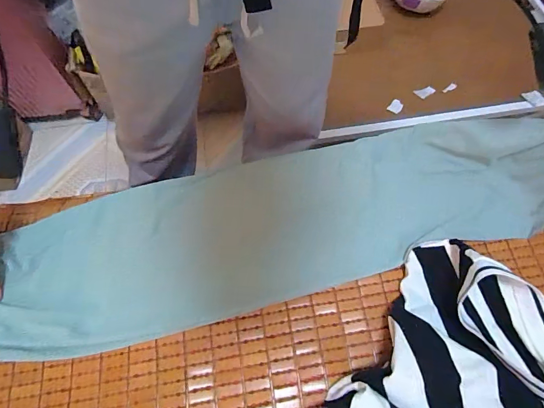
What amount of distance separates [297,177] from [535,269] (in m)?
0.358

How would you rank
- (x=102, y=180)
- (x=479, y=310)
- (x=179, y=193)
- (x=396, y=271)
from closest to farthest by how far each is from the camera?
(x=479, y=310) → (x=396, y=271) → (x=179, y=193) → (x=102, y=180)

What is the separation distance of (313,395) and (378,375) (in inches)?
3.15

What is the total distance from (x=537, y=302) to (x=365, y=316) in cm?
19.8

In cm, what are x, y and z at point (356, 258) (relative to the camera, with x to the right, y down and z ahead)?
(11.8, 7.6, 48.8)

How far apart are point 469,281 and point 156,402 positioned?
0.381 meters

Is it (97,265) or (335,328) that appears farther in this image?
(97,265)

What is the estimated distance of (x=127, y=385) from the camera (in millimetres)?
433

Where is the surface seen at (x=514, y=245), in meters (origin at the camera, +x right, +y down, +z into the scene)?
(0.345, 0.060, 0.485)

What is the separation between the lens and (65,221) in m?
0.521

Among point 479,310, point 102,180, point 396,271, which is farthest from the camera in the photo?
point 102,180

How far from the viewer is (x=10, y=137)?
404mm

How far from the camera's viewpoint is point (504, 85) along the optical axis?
1131 mm

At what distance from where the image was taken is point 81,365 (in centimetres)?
44.5

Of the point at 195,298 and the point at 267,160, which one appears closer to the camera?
the point at 195,298

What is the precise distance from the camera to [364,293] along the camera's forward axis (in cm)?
46.6

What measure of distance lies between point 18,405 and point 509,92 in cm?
137.9

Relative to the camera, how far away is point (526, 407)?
0.356 m

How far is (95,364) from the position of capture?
0.446m

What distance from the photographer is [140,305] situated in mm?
474

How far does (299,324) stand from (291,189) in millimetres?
189

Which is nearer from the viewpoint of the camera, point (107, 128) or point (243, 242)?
point (243, 242)

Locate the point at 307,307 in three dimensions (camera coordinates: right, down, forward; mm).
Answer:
(46, 133, 458)
